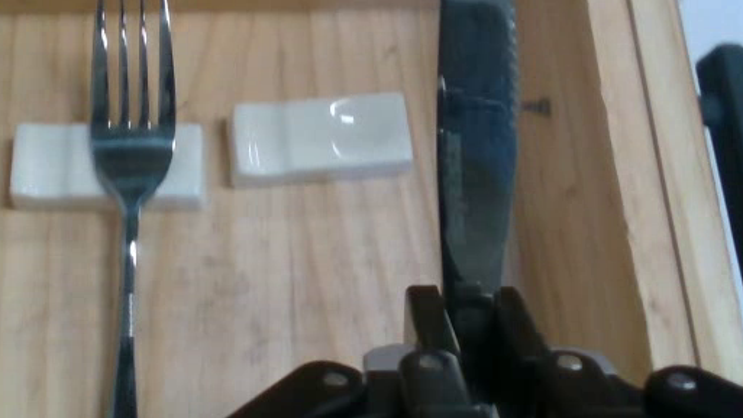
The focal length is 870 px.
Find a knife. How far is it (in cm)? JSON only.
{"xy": [478, 106], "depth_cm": 17.1}
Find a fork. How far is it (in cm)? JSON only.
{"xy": [131, 151], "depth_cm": 35.2}
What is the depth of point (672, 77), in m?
0.307
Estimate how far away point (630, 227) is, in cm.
29.0
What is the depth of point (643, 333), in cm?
28.0
